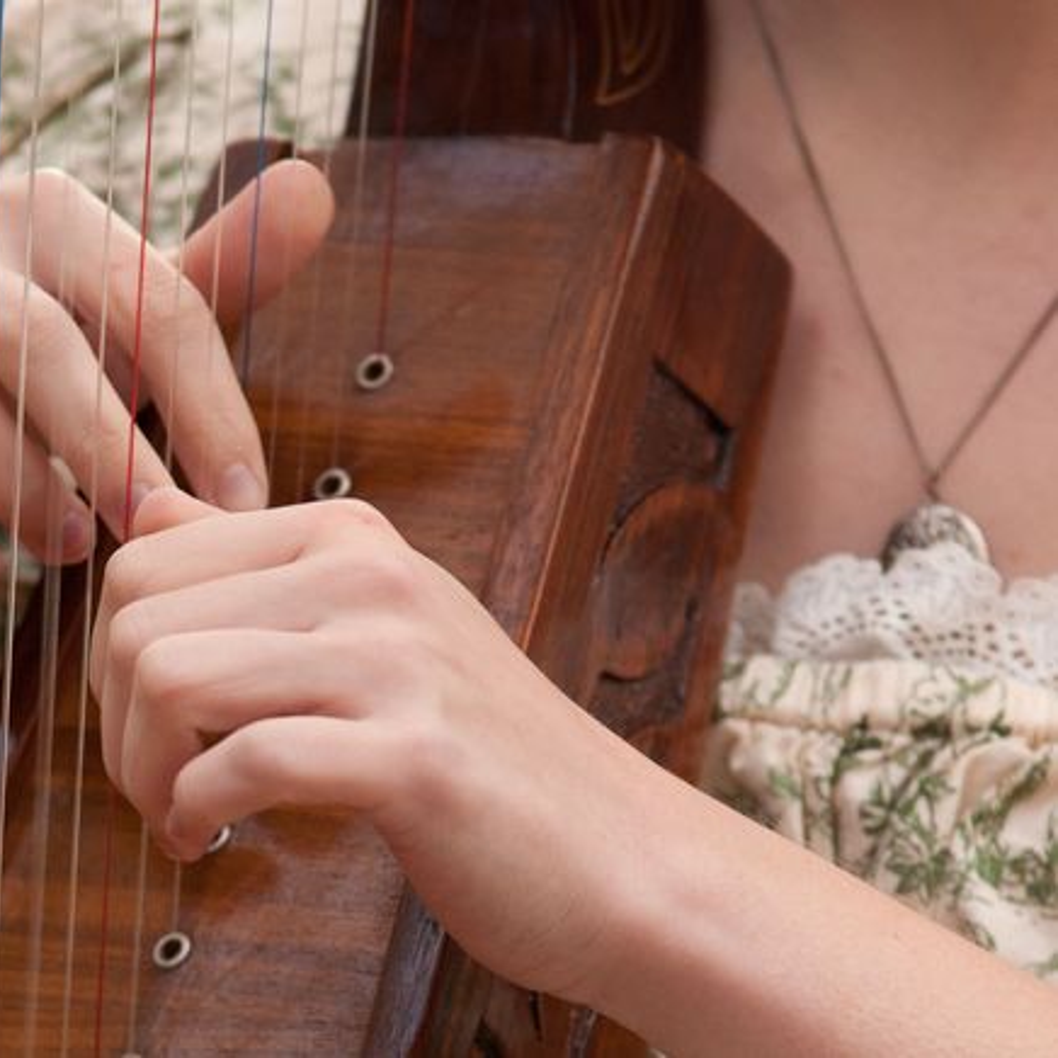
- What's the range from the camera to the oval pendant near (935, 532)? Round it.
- 77 centimetres.
